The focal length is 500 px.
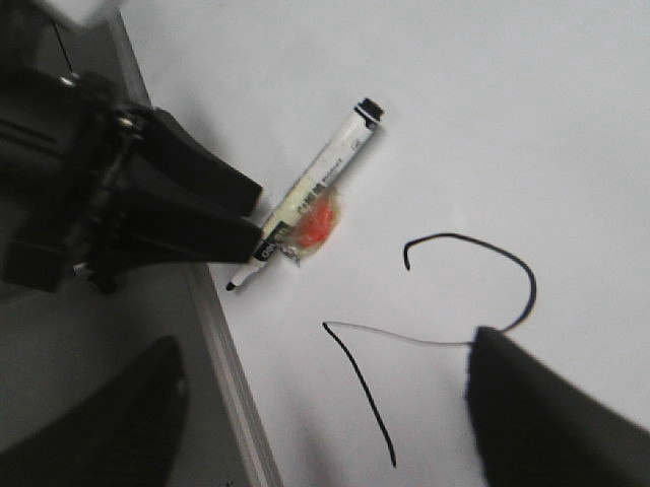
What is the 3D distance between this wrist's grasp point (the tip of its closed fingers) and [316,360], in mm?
159

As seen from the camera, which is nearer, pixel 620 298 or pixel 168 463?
pixel 168 463

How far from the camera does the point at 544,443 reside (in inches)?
3.18

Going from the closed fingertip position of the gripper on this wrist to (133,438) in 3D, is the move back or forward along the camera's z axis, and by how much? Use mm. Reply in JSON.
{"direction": "back", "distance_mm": 32}

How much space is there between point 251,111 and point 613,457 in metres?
0.33

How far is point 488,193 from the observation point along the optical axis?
23.2cm

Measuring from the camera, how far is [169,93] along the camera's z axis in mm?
429

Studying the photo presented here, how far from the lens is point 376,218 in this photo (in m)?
0.27

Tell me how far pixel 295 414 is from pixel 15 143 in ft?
0.61

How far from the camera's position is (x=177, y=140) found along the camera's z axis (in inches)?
10.11

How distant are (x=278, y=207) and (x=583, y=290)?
15.4 centimetres

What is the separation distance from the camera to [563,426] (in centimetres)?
7.5

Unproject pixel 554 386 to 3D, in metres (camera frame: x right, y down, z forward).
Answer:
(0.039, 0.027, 0.087)

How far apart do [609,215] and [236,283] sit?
7.65 inches

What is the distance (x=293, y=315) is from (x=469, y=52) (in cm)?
17.1

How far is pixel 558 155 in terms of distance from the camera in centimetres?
21.6

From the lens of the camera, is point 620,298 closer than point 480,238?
Yes

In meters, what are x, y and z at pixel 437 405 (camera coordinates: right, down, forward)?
(0.049, 0.078, 0.225)

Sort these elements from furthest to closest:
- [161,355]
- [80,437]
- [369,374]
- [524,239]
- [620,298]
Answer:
[369,374]
[524,239]
[620,298]
[161,355]
[80,437]

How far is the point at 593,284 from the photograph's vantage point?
7.74 inches

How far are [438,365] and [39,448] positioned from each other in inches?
7.26

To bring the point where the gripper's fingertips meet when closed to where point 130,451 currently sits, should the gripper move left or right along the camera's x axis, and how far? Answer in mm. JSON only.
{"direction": "left", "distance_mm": 34}

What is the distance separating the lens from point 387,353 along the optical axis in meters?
0.24

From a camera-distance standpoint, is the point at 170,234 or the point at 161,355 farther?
the point at 170,234

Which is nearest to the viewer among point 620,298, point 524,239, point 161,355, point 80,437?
point 80,437

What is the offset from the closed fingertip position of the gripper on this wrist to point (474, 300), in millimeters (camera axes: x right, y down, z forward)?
(65, -1, 107)

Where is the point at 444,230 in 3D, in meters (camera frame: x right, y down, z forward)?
(0.056, -0.001, 0.241)
